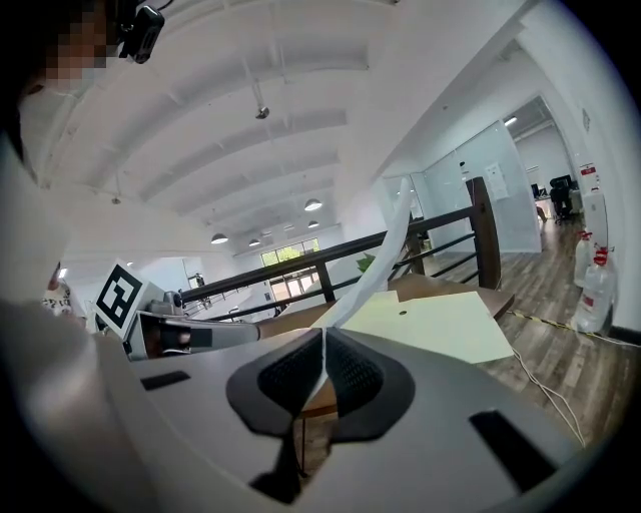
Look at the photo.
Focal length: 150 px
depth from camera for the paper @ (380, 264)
around 12 cm
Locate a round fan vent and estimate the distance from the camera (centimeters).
no round fan vent visible
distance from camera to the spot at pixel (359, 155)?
around 290 cm
